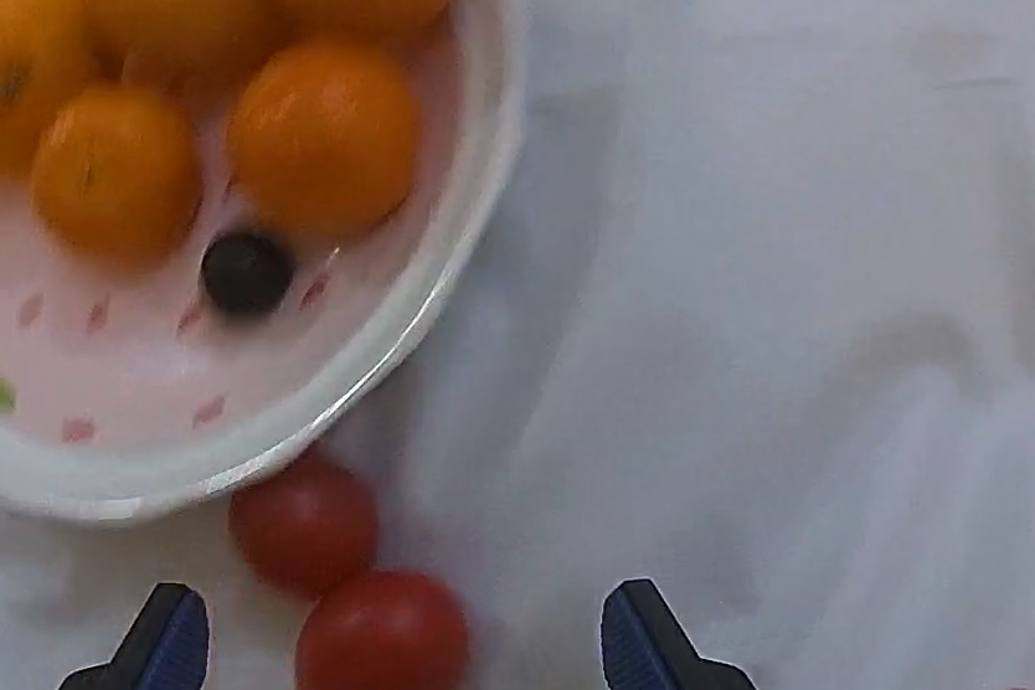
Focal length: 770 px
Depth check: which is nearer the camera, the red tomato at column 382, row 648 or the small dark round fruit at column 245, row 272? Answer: The red tomato is closer to the camera.
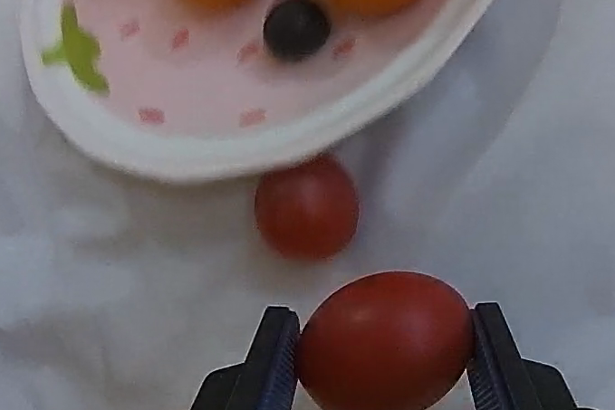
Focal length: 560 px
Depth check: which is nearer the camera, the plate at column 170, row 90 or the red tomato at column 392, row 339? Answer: The red tomato is closer to the camera.
